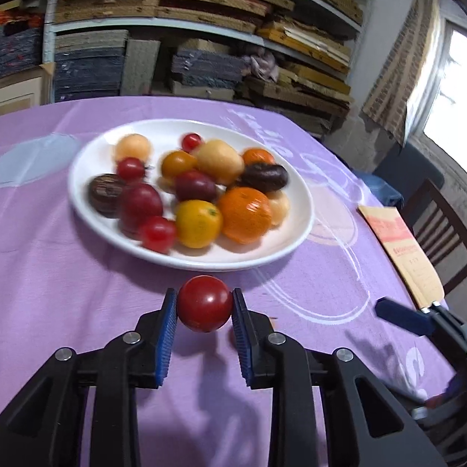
The real width of the pale yellow fruit located at [218, 160] is roughly 4.7 centimeters.
In the real scene, the orange-and-tan booklet located at [380, 222] and the pale yellow fruit located at [218, 160] are separated by 30.8 centimeters, point to point.
Measured point to point, the red tomato located at [204, 299] and the white plate located at [95, 160] are 19.9 centimeters apart.
